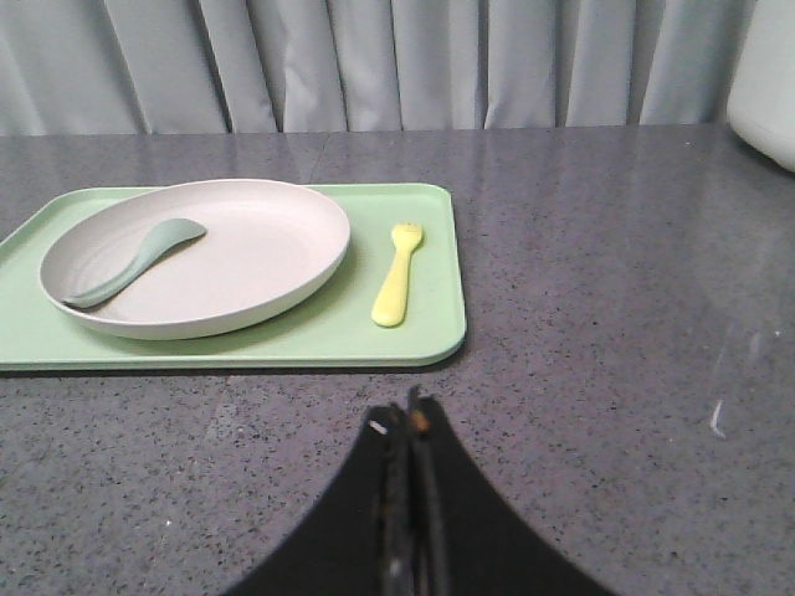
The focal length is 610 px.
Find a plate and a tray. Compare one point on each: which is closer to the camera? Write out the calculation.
Plate: pixel (275, 242), depth ≈ 51.4 cm
Tray: pixel (329, 329), depth ≈ 41.4 cm
Compare the depths: 41.4 < 51.4
Answer: tray
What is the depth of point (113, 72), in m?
0.756
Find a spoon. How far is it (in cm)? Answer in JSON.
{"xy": [178, 230], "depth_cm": 50.9}
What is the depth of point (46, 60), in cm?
75.0
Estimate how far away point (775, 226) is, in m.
0.521
